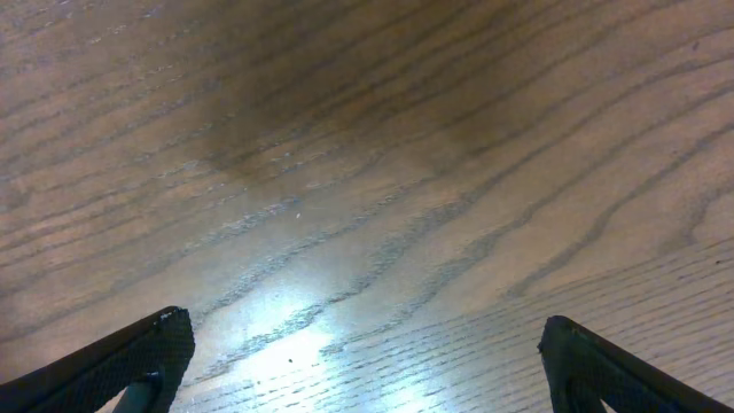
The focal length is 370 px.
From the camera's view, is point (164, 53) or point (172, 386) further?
point (164, 53)

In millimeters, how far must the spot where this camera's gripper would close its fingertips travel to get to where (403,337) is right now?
67

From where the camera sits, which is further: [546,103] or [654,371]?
[546,103]

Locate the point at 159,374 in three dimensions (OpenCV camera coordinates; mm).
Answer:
(-46, 38, 83)

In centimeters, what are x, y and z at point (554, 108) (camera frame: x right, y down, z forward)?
(7.2, -3.6, 13.9)

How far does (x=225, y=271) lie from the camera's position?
0.149 meters

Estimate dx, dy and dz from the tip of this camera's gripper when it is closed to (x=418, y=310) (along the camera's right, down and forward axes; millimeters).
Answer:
(23, 9, 59)

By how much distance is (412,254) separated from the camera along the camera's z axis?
149 millimetres

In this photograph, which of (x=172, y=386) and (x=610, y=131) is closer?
(x=172, y=386)

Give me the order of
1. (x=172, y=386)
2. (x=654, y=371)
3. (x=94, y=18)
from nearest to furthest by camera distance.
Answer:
(x=654, y=371) < (x=172, y=386) < (x=94, y=18)

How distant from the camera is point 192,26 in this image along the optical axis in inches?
5.20

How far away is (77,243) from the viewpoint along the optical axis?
0.481 ft

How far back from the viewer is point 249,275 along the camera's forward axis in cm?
15.0

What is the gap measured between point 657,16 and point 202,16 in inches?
6.45

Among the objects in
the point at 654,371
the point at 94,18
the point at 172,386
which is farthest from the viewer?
the point at 94,18

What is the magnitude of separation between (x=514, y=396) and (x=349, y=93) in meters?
0.146

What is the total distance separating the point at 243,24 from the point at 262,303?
107 millimetres

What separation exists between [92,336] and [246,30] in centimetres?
14.0

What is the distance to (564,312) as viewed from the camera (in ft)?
0.506

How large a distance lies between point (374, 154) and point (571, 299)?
0.102 metres

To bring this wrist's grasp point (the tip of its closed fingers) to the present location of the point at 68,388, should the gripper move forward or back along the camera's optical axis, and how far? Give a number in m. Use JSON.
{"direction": "back", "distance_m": 0.036}

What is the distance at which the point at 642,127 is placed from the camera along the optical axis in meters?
0.140

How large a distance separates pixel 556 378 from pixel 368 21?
0.124 meters

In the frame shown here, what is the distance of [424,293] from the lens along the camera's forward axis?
0.152m

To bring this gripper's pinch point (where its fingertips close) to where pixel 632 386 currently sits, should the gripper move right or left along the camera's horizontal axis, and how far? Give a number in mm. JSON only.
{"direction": "right", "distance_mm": 48}

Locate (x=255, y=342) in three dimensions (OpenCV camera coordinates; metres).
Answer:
(-0.045, 0.058, 0.155)

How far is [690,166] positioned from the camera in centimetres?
14.3
